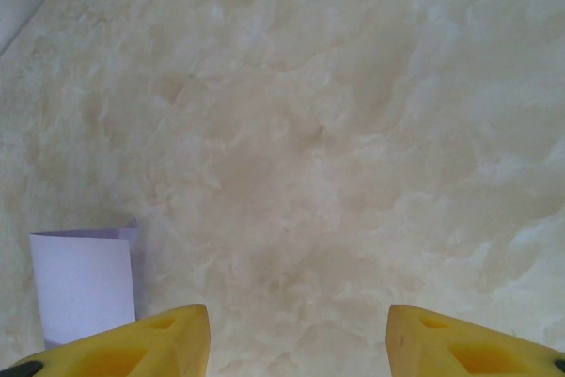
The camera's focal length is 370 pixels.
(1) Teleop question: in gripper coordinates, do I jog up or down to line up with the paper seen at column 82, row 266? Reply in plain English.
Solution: In the gripper's frame, pointing straight at the paper seen at column 82, row 266 requires the gripper to move down.
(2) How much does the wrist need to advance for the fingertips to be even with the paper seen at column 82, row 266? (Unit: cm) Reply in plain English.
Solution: The forward distance from the fingertips along the gripper's axis to the paper seen at column 82, row 266 is 14.6 cm.
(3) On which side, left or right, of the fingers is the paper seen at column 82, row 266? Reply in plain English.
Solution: For alignment with the paper seen at column 82, row 266, the direction of travel is left.
